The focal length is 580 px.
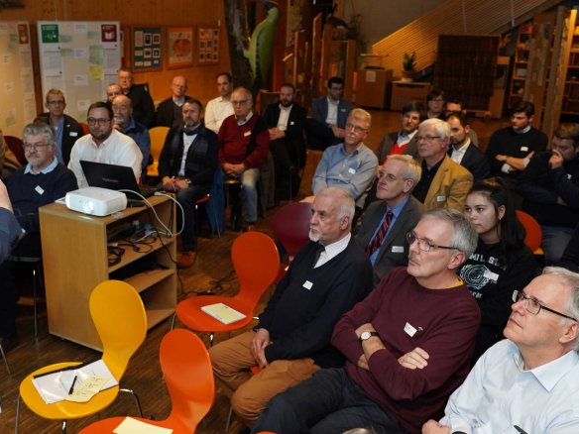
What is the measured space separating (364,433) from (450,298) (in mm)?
689

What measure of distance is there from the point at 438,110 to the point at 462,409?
4722 mm

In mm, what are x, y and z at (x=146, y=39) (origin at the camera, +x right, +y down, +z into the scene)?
(-2255, -2802, 8987)

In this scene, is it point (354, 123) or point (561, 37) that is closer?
point (354, 123)

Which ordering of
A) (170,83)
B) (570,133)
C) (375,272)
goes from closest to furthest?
(375,272) → (570,133) → (170,83)

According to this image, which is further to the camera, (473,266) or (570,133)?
(570,133)

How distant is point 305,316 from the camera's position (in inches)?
117

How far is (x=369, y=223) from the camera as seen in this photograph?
3895mm

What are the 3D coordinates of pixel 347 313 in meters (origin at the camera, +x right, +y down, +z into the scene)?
(0.27, 0.46, 2.82)

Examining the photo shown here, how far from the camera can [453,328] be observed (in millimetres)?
2454

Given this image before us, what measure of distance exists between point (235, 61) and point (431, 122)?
419cm

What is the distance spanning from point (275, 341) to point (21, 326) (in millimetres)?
2226

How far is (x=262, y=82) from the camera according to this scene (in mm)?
8001

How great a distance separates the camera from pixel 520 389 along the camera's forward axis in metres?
2.12

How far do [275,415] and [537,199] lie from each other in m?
3.17

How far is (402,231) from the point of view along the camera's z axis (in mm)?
3597

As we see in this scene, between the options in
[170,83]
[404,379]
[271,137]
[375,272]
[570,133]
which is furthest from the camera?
[170,83]

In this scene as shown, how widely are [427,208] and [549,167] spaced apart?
1.22 m

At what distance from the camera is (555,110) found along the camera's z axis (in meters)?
8.29

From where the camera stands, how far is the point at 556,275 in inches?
83.7

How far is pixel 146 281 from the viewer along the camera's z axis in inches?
159

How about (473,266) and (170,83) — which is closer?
(473,266)

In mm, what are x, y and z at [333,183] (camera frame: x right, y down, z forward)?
(380, -292, 5175)
